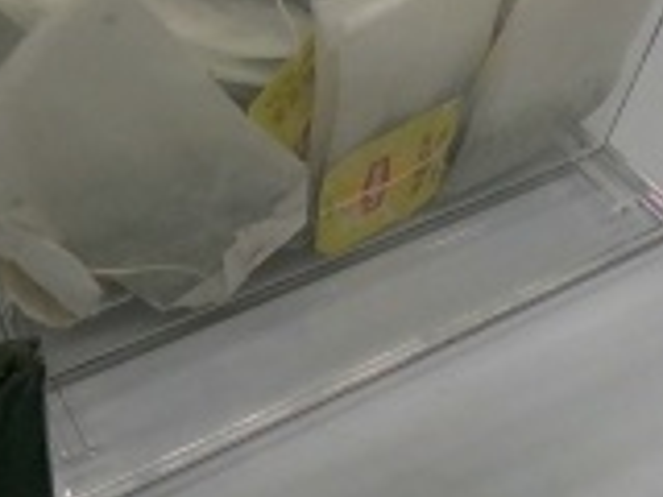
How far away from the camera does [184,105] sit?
0.143m

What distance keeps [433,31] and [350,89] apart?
18 millimetres

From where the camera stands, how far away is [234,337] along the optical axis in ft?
0.596

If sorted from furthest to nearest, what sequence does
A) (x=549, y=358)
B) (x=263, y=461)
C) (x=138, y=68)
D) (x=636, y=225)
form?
1. (x=636, y=225)
2. (x=549, y=358)
3. (x=263, y=461)
4. (x=138, y=68)

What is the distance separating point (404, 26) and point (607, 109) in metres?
0.077

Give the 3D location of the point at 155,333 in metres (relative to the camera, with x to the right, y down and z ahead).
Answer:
(-0.035, 0.017, 0.178)

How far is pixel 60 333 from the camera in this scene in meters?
0.177

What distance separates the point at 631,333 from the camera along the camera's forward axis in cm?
19.1

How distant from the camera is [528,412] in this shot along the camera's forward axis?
0.577ft

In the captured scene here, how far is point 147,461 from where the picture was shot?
161 mm

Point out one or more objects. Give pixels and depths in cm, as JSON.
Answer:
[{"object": "box", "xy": [275, 118], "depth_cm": 15.7}]

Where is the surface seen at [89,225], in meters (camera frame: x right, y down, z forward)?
(-0.040, -0.004, 0.146)

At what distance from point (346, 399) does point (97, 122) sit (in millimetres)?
72

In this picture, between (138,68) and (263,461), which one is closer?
(138,68)

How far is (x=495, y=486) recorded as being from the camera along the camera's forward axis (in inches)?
6.46

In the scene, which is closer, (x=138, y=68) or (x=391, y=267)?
(x=138, y=68)

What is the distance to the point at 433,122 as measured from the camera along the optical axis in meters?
0.178

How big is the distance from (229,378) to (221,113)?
5.5 cm
